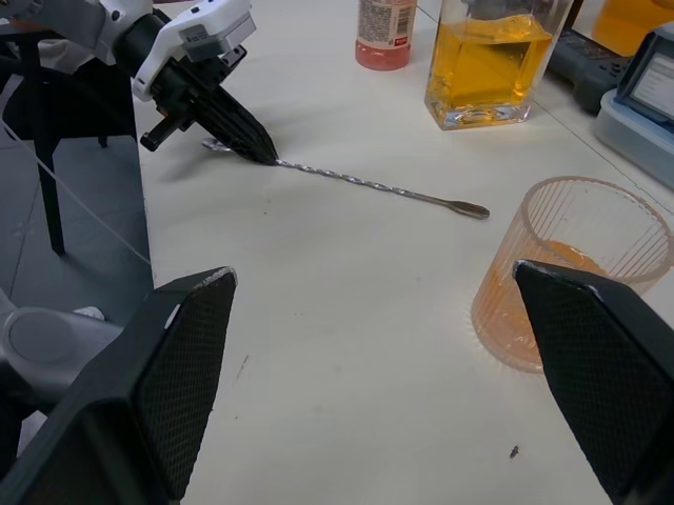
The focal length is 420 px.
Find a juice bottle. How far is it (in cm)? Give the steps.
Pixel: (384, 20)
Opposite edges: (358, 32), (410, 36)
Size in pixels = sqrt((410 - 358)**2 + (36 - 32)**2) = 52 px
True size ~ 5.6 cm
Depth = focal length * true size / size in pixels = 420 * 5.6 / 52 = 45.2 cm
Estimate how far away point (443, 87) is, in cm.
37.2
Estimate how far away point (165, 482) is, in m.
0.065
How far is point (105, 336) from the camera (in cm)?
44.6
